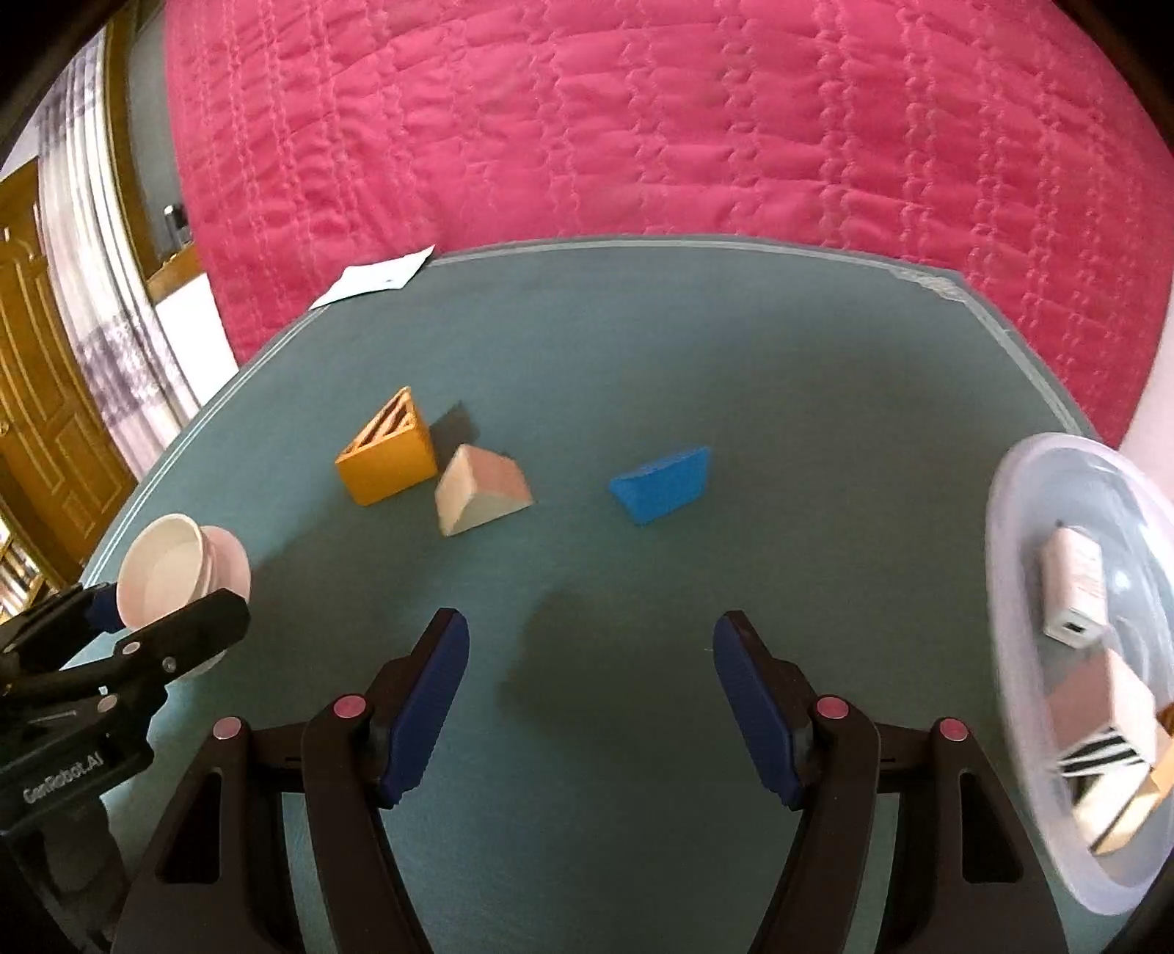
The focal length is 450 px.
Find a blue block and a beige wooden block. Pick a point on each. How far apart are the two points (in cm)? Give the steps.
Blue block: pixel (662, 485), depth ≈ 16.2 cm
Beige wooden block: pixel (483, 485), depth ≈ 17.2 cm
Gap in the image plane ≈ 6.7 cm
Depth gap = 17.2 - 16.2 = 1.0 cm
Distance = √(gap in the image plane² + depth gap²) = √(6.7² + 1.0²) = 6.8 cm
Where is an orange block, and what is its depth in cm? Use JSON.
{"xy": [389, 459], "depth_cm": 18.7}
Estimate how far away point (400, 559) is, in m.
0.17
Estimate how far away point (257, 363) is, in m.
0.36
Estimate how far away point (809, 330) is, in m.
0.26
